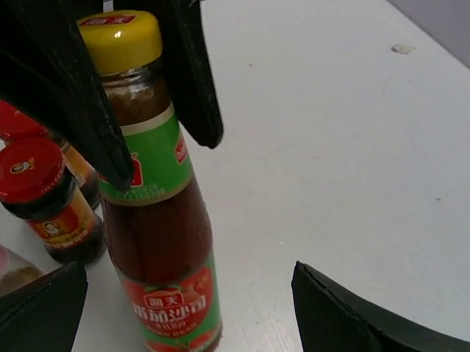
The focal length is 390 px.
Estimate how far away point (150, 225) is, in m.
0.164
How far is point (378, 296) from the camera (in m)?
0.367
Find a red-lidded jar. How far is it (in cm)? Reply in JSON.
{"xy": [29, 176], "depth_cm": 31.3}
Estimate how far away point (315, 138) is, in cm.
47.9
